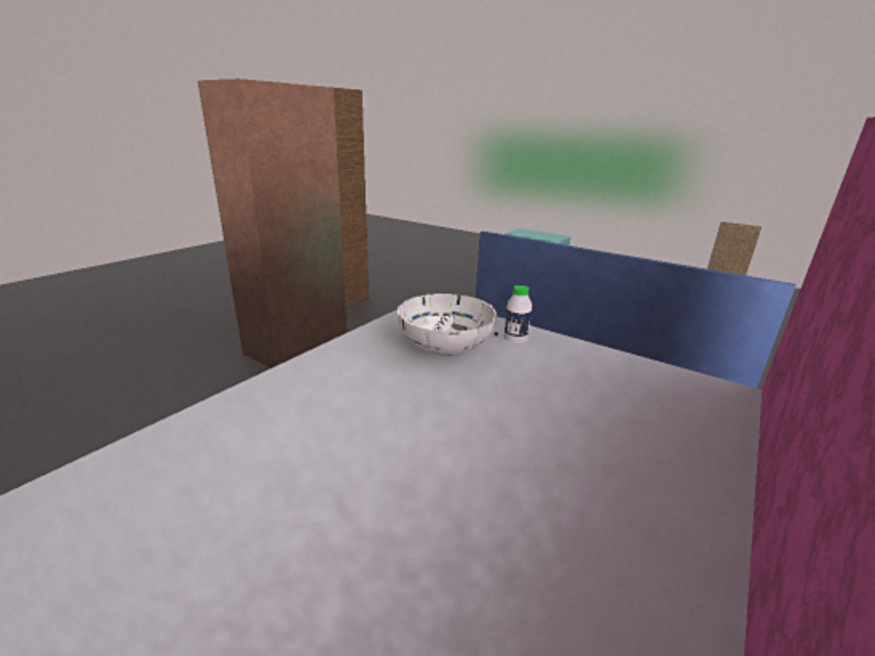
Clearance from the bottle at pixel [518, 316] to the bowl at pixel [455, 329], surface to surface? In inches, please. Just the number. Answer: 1.6
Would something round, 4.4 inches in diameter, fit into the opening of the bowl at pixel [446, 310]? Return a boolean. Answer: True
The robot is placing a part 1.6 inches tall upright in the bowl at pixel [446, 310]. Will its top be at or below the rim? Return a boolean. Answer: True
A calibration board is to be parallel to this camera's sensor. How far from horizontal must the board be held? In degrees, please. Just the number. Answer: 65
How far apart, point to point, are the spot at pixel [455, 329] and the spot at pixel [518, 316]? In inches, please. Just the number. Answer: 5.3
